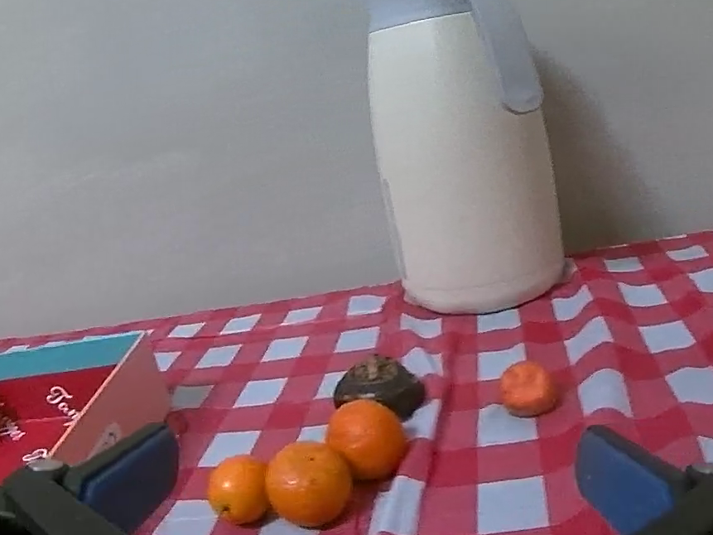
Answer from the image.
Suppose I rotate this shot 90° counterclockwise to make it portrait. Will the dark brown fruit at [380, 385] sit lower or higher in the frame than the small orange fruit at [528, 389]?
lower

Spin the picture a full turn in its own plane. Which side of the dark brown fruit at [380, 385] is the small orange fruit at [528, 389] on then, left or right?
right

